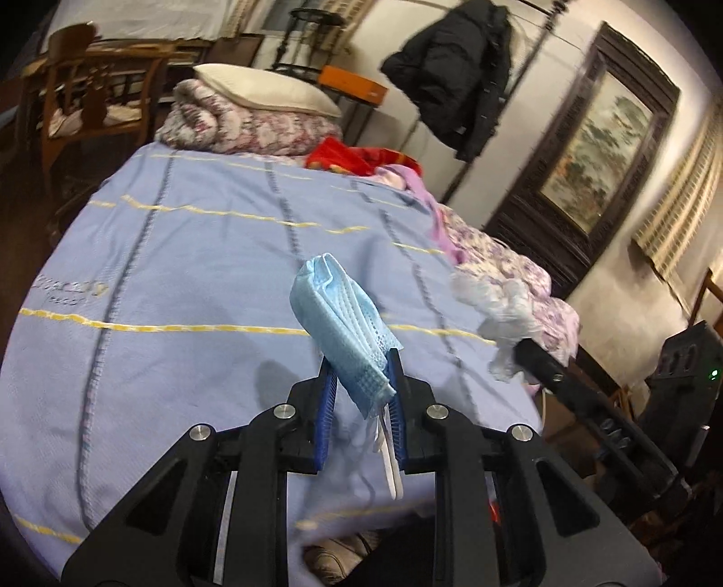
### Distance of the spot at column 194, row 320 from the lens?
Close to 17.2 centimeters.

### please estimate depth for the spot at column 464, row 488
That's 4.8 centimeters.

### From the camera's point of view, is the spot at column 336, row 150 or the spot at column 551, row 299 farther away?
The spot at column 336, row 150 is farther.

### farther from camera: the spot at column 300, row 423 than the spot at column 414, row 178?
no

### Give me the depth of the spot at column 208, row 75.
Its depth is about 70.5 centimeters.

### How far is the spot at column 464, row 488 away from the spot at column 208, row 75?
About 124.9 centimeters.

